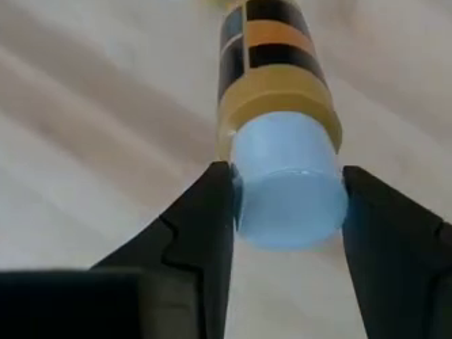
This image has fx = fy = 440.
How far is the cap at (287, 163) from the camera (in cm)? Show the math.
Real size ≈ 3.2 cm
Opposite edges: (281, 111), (297, 248)
Size in pixels = √((297 - 281)² + (248 - 111)²) = 138 px
Distance from the camera = focal length × real size / size in pixels = 440 × 3.2 / 138 = 10.2 cm
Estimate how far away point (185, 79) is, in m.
0.307
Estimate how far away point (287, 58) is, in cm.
12.4
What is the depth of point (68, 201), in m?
0.343
